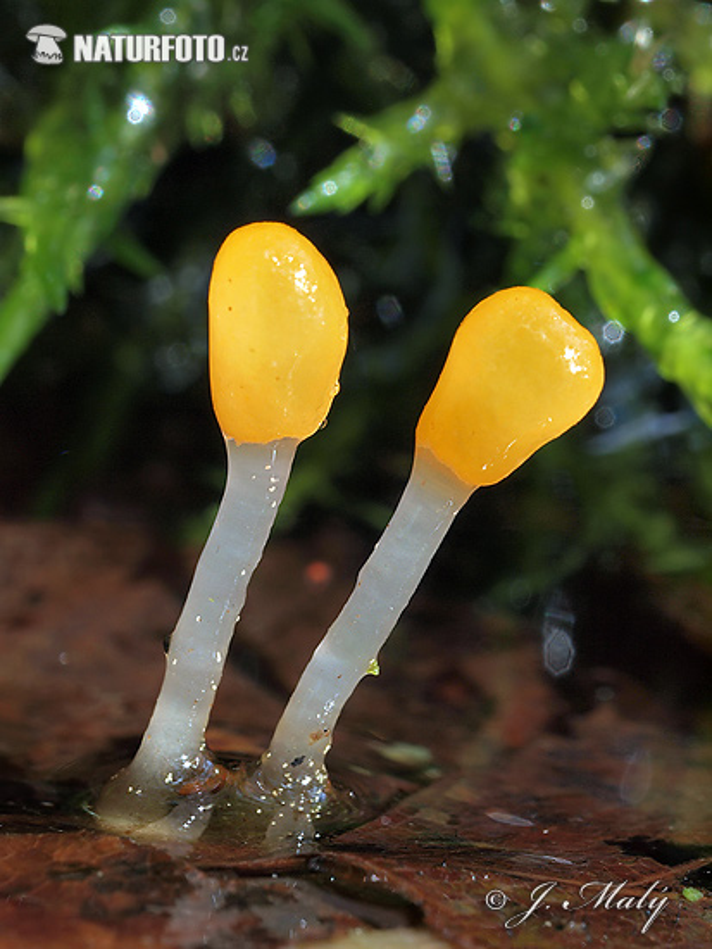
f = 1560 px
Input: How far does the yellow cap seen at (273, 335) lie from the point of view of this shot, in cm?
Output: 6.0 cm
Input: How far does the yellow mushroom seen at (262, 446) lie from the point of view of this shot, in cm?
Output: 6.4 cm
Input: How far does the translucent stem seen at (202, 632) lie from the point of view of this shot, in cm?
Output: 6.5 cm
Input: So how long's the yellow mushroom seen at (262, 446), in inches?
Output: 1.0 in
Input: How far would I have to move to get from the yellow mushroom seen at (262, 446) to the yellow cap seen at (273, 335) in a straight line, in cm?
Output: 0.6 cm
